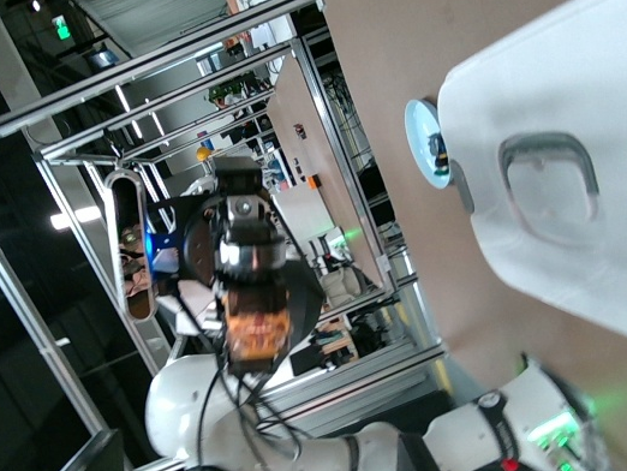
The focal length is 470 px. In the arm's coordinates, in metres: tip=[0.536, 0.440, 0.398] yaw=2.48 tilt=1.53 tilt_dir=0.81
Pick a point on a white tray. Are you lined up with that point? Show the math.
White tray: at (579, 164)
Where the gripper would land if lowered vertically: right of the image
Gap right in the image ≈ -0.039 m
Gap up in the image ≈ -0.160 m
Image right, in the arm's axes = (cos(yaw), sin(yaw)) = (cos(2.48), sin(2.48)) = (-0.789, 0.614)
Image up, in the arm's axes = (-sin(yaw), cos(yaw)) = (-0.614, -0.789)
Move = gap right · image right + gap up · image up = -0.039 · (-0.789, 0.614) + (-0.160) · (-0.614, -0.789) = (0.129, 0.102) m
Target = tip + move = (0.536, 0.440) + (0.129, 0.102) = (0.665, 0.542) m
Length of the move = √(0.129² + 0.102²) = 0.164 m
Lined up (within 0.02 m)? 0.164 ≥ 0.02, so no
